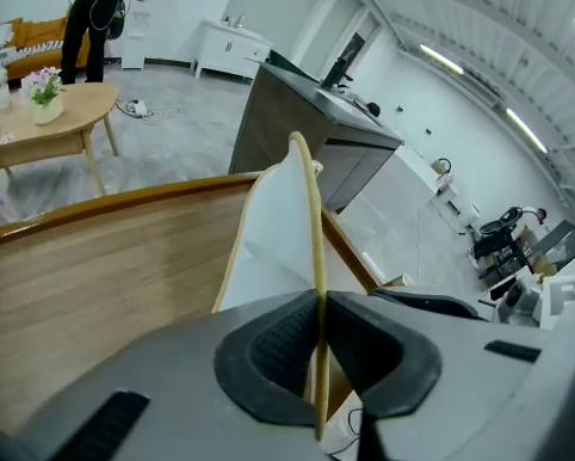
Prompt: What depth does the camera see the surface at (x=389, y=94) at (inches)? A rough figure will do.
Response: Roughly 142 in

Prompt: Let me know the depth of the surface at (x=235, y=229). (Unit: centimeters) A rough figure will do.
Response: Roughly 22 cm

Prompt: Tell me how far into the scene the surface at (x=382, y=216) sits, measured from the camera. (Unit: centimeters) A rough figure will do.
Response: Roughly 176 cm

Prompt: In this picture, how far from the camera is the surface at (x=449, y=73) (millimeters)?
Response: Roughly 2205 mm

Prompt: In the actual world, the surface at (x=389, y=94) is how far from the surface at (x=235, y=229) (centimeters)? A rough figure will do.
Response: Roughly 571 cm

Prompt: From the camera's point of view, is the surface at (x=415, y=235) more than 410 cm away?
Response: No

